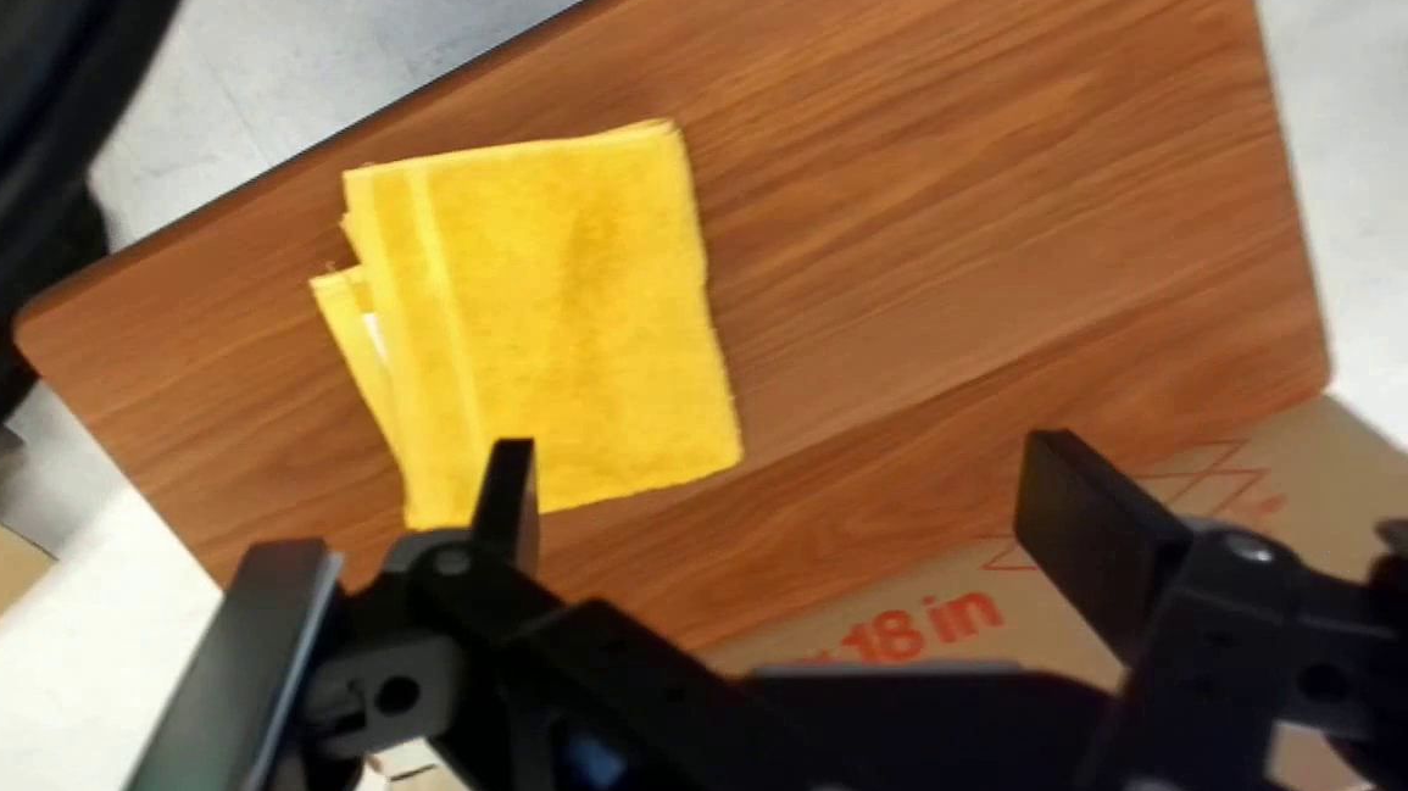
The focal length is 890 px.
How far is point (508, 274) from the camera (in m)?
0.40
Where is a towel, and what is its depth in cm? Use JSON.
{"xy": [567, 317], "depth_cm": 41.0}
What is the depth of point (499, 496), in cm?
13.3
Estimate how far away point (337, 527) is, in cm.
48.7
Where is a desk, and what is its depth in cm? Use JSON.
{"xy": [945, 195], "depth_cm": 42.4}
